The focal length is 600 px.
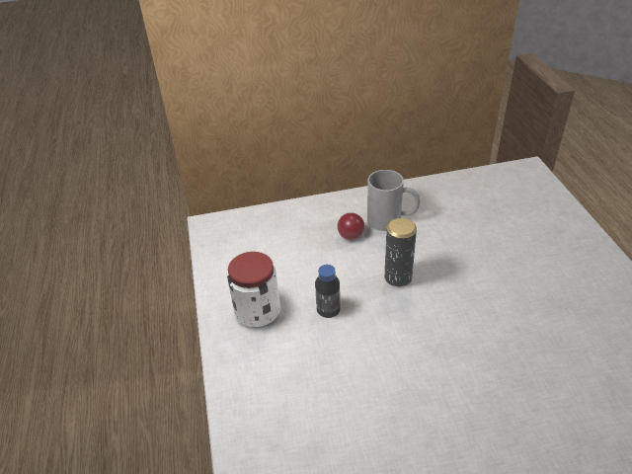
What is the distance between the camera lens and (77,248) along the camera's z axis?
8.437ft

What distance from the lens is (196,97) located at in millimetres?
1393

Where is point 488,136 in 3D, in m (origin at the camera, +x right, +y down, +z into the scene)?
(0.479, -0.278, 1.663)

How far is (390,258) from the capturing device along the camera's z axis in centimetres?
109.5

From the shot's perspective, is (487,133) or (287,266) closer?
(287,266)

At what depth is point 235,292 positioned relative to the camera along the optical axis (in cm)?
102.7

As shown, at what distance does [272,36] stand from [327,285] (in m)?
0.622

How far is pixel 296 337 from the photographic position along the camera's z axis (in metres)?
1.061

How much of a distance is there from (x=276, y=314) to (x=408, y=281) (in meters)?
0.256

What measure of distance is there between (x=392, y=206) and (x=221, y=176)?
529 millimetres

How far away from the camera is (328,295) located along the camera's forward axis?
1.050 meters

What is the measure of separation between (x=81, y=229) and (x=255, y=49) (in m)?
1.643

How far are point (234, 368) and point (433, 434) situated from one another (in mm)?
342

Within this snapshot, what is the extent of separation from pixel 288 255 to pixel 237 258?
189mm

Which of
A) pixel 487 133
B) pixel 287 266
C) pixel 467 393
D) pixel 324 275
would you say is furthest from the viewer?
pixel 487 133

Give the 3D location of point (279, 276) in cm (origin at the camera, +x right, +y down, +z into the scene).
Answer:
(-7.1, 7.8, 117.3)

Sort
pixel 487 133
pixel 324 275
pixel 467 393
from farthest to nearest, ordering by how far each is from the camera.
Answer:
pixel 487 133 > pixel 324 275 > pixel 467 393

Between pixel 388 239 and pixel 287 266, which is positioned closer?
pixel 388 239

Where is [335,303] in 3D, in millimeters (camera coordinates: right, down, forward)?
(34, 119, 1071)

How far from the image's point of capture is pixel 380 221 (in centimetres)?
124.5

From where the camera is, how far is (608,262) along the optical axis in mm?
1166

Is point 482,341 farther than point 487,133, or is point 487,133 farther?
point 487,133

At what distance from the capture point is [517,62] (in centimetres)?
228.9
